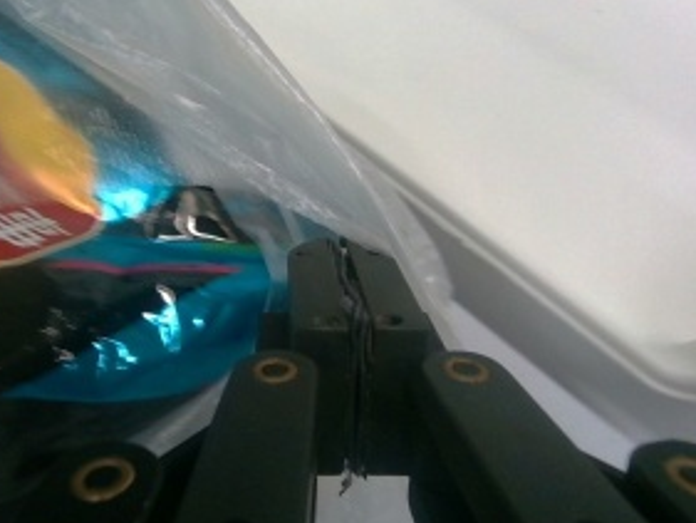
the camera and the spot at pixel (x=645, y=179) less than 35cm apart? True or false?
true
Do you think the spot at pixel (x=55, y=368) or the spot at pixel (x=224, y=412) is closer to the camera?
the spot at pixel (x=224, y=412)
How far into the scene is the spot at pixel (x=305, y=348), counting from the camera?
approx. 7.8cm
Say the depth of the spot at pixel (x=444, y=18).
approx. 23.1cm
Give me the depth of the spot at pixel (x=387, y=316).
approx. 8.2cm
Tell me the distance between the spot at pixel (x=506, y=177) and the spot at pixel (x=444, y=18).
approx. 8.0cm
Let me check the distance from the spot at pixel (x=645, y=179) to the spot at pixel (x=55, y=368).
approx. 20.2cm
distance from camera to the spot at pixel (x=506, y=177)?
approx. 19.9cm
